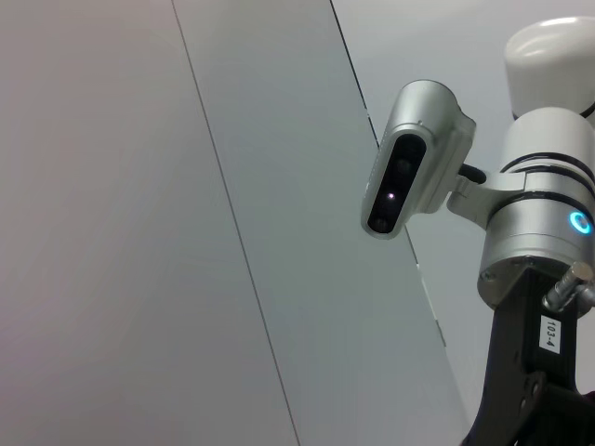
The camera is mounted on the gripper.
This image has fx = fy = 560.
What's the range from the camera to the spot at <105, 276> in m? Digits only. 0.504
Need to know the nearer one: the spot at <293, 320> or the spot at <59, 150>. spot at <59, 150>
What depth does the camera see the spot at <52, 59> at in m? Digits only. 0.540
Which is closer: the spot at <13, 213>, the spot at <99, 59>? spot at <13, 213>
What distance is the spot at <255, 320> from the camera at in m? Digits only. 0.622
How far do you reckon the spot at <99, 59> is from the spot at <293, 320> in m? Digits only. 0.354
